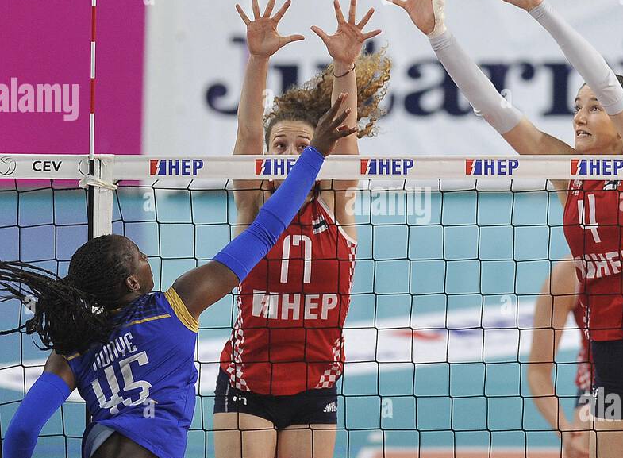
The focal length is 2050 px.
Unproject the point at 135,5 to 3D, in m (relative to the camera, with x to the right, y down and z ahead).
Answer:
(-1.68, -2.14, 19.71)

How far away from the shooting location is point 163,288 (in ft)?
63.0

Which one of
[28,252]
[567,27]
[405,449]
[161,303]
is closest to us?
[161,303]

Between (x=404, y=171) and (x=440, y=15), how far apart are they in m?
0.91

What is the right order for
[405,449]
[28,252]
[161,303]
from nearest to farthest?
[161,303] < [405,449] < [28,252]

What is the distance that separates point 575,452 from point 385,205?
1209 cm

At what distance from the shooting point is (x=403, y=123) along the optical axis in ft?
62.8

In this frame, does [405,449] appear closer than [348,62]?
No

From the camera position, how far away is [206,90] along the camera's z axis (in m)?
19.5

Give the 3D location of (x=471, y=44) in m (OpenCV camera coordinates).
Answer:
(1.50, -1.73, 19.22)

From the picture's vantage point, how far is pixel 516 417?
44.7 feet

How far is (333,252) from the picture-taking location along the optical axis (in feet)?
24.9

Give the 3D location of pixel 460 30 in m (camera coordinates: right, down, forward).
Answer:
(1.40, -1.87, 19.27)

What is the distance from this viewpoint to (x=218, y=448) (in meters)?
7.37

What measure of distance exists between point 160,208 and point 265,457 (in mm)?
14594

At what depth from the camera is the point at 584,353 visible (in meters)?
9.37

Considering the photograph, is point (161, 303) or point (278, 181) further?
point (278, 181)

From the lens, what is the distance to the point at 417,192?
19603 mm

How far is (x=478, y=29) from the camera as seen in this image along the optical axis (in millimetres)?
19246

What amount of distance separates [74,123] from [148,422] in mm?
14305

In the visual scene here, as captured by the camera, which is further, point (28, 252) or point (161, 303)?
point (28, 252)

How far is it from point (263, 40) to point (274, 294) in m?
0.98

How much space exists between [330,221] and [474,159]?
0.67 metres
